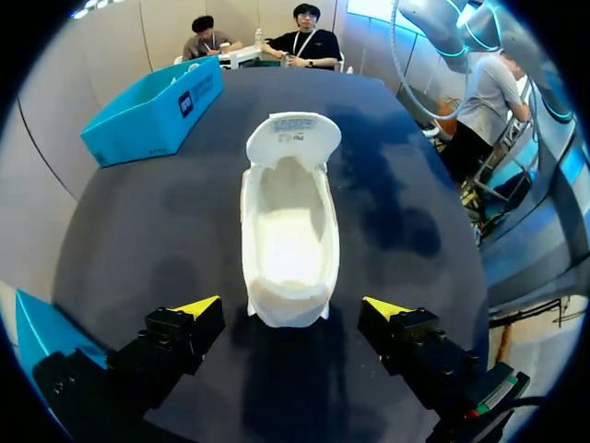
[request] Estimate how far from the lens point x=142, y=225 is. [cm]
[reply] Close to 26.0 cm.
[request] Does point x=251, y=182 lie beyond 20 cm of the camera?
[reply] no
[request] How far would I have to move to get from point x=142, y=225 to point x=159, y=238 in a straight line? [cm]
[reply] It's about 5.3 cm.
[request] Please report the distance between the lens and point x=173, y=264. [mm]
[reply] Its depth is about 234 mm.
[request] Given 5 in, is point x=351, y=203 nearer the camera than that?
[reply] no
